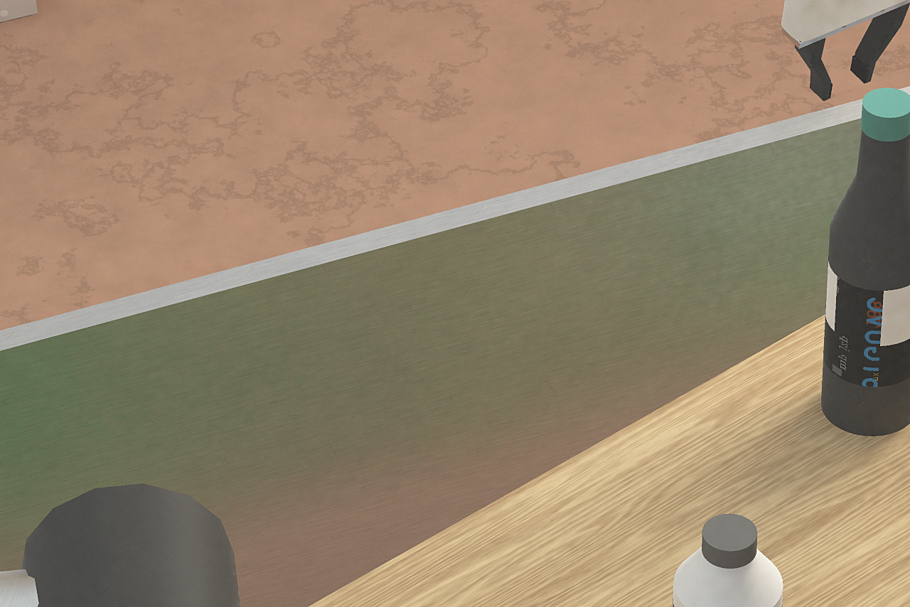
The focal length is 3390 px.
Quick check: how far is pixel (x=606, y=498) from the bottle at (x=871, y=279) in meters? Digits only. 0.21
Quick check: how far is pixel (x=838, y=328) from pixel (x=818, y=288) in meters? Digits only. 0.38
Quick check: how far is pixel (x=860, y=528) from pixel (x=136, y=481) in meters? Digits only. 0.53
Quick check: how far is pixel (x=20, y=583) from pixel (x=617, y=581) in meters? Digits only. 0.55
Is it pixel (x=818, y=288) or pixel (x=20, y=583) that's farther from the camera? pixel (x=818, y=288)
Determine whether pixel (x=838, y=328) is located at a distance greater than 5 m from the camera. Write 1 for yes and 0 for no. 0
